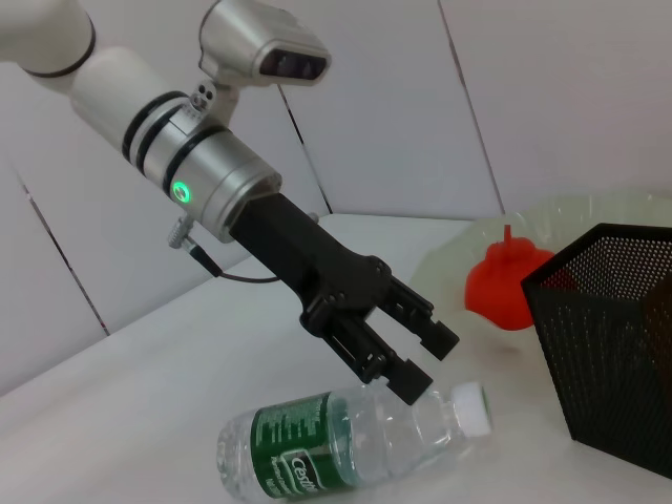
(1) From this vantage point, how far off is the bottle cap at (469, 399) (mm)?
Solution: 385 millimeters
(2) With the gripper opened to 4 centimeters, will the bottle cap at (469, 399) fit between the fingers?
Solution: yes
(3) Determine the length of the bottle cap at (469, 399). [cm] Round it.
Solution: 3 centimeters
